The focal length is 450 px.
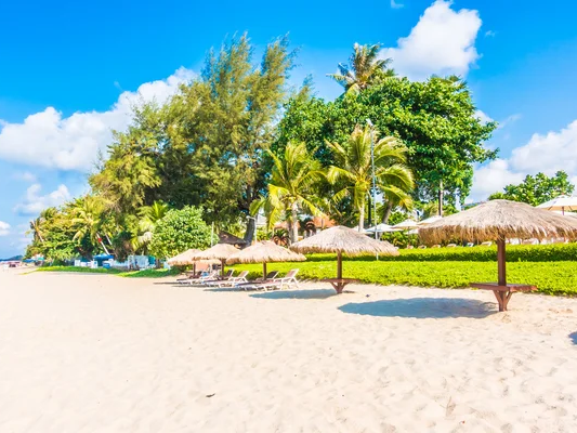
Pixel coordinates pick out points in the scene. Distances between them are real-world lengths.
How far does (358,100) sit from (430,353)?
23.4 m

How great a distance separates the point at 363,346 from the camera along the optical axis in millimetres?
6846

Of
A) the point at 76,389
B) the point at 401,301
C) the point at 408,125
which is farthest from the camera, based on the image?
the point at 408,125

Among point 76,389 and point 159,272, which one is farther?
point 159,272

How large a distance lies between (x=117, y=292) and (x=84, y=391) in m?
13.7

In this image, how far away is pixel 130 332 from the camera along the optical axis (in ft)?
30.4

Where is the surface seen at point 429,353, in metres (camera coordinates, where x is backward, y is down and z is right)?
(-6.18, 1.87, 1.91)

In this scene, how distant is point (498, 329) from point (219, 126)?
85.9 feet

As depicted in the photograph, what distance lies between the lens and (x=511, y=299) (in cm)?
1041

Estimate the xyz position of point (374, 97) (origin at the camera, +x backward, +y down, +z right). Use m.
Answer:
(-26.82, -7.05, 5.07)

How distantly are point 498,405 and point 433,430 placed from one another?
0.81m

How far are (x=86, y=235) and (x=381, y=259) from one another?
49.2 m

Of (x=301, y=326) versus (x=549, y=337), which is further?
(x=301, y=326)

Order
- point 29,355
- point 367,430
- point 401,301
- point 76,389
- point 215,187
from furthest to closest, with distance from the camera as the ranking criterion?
point 215,187 → point 401,301 → point 29,355 → point 76,389 → point 367,430

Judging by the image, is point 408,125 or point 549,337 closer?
point 549,337

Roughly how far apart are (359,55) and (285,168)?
15.0 metres

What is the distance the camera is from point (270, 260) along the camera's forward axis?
16.3 meters

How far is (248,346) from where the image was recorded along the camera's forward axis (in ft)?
24.6

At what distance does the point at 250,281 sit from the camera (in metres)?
18.0

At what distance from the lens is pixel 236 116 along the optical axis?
100ft

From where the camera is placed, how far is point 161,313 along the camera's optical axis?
1175 centimetres

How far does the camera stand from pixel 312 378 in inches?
225

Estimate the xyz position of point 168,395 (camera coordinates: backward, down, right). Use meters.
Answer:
(-5.52, 2.23, -1.49)
